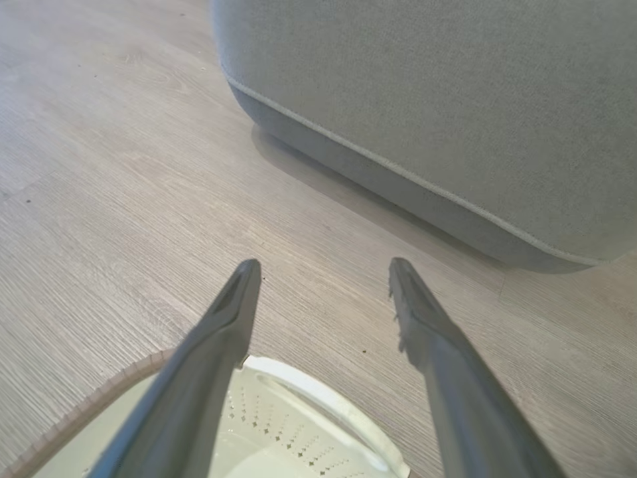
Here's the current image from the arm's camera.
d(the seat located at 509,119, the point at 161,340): 41.9 centimetres
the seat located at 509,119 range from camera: 28.4 centimetres
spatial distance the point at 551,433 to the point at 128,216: 58.8 centimetres
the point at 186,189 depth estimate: 48.6 centimetres
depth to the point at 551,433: 35.2 centimetres
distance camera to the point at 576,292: 46.7 centimetres
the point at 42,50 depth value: 64.1 centimetres
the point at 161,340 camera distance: 36.3 centimetres
